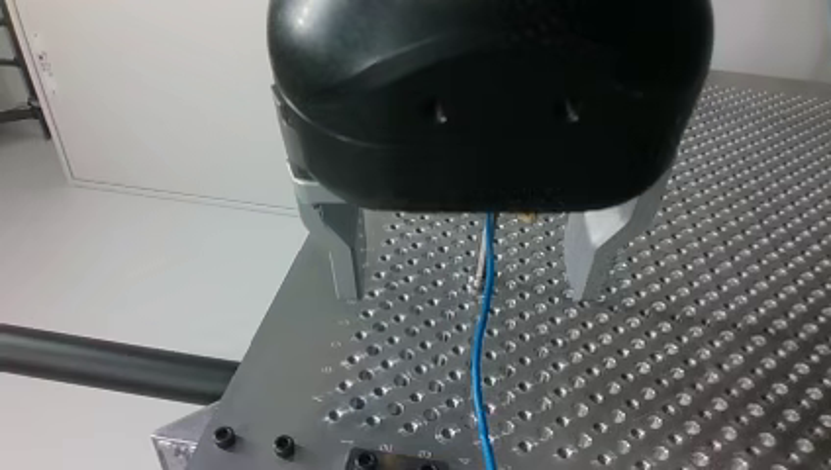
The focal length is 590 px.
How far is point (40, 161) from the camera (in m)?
1.748
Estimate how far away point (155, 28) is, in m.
1.353
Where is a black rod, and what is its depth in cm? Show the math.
Pixel: (44, 355)
Opposite edges: (112, 388), (119, 344)
Span in pixels = sqrt((119 - 112)^2 + (388 - 344)^2) = 45 px
Real span: about 2.8 cm
Depth = focal length * real span / span in pixels = 590 * 2.8 / 45 = 36.7 cm
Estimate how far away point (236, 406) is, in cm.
31.7
